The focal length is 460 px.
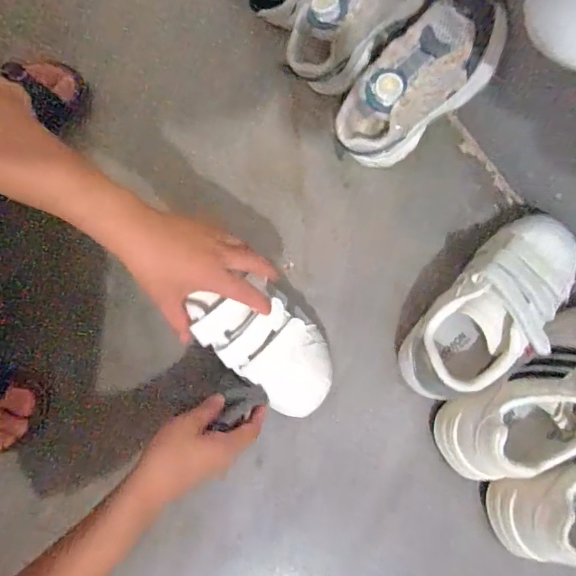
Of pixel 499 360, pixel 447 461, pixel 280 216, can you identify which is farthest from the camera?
pixel 280 216

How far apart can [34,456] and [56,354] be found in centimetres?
11.0

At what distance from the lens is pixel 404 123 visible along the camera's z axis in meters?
0.481

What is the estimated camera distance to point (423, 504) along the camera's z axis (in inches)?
19.91

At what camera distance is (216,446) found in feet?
1.375

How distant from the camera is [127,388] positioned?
1.769 feet

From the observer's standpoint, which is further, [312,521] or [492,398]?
[312,521]

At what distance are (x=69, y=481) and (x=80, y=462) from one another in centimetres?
2.1

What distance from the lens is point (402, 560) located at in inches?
19.50

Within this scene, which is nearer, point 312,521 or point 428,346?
point 428,346

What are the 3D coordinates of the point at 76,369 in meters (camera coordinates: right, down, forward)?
(-0.242, 0.093, 0.525)

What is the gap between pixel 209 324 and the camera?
0.442 metres

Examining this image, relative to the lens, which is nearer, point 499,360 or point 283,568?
point 499,360

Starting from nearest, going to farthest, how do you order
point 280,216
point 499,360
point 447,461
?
point 499,360, point 447,461, point 280,216

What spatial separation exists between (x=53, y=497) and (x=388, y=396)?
372 millimetres

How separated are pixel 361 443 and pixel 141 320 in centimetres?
29.2

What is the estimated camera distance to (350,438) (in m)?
0.531

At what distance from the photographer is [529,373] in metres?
0.459

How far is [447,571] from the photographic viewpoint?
48.9 centimetres

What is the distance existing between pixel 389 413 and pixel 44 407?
382mm

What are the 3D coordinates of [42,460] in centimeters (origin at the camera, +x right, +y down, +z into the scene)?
(-26.5, 18.7, 49.5)

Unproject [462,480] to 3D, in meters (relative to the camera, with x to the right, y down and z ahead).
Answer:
(0.185, 0.204, 0.504)

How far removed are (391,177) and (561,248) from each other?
20.3 cm
